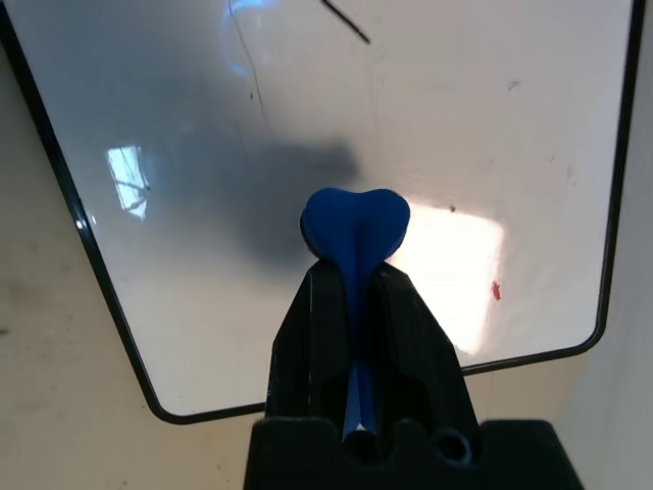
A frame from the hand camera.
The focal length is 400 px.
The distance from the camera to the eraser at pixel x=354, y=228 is 0.115 m.
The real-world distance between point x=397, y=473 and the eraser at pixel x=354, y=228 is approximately 0.069 m.
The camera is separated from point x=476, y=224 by 0.179 m.
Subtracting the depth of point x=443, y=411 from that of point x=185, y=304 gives 0.110 m.
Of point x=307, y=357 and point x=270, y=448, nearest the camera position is point x=270, y=448.
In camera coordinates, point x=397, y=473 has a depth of 0.057 m.
